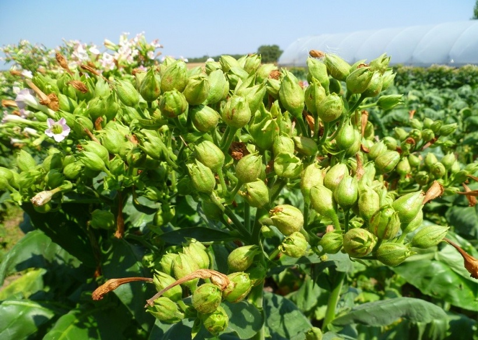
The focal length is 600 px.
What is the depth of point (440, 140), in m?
0.430
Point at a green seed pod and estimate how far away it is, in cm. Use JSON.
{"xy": [291, 95], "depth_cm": 29.6}
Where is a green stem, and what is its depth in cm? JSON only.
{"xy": [333, 300], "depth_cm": 42.4}
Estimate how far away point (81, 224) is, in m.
0.397
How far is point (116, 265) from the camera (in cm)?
36.4
